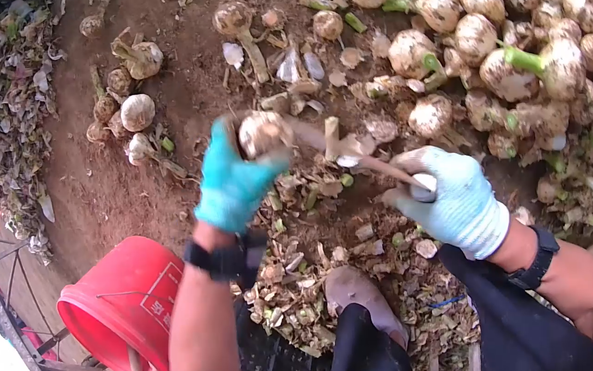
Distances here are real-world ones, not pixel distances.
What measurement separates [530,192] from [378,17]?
36.7 cm

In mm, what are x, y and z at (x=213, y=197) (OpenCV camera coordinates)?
(-79, 12, 261)

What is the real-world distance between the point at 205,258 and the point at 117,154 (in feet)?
1.238

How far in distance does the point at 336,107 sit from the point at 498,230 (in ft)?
0.841

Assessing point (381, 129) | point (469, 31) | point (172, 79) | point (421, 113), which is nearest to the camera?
point (469, 31)

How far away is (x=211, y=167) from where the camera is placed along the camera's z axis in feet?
0.879

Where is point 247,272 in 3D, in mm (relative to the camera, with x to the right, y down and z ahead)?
(-56, 98, 307)

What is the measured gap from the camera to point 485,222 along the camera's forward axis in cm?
19.4

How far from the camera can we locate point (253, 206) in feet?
0.861

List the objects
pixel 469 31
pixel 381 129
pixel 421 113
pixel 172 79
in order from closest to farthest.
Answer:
pixel 469 31
pixel 421 113
pixel 381 129
pixel 172 79

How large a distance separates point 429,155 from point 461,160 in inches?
1.14

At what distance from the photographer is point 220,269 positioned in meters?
0.260

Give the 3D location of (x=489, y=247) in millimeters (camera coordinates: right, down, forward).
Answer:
(161, 57, 198)

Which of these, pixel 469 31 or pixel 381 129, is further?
pixel 381 129

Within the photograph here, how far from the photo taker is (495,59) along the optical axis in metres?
0.215

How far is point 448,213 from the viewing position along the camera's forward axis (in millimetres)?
206

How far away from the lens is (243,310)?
0.507m

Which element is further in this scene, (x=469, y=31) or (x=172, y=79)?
(x=172, y=79)

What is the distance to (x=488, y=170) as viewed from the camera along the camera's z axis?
0.353 meters

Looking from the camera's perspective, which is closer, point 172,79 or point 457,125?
point 457,125

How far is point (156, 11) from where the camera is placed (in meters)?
0.362

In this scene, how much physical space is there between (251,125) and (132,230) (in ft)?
1.439

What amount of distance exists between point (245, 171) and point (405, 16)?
278 millimetres
